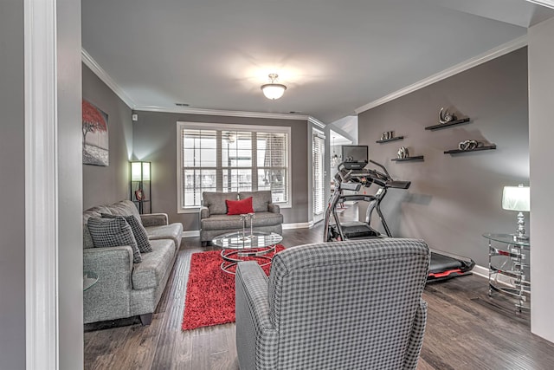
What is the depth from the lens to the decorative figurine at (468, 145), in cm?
338.7
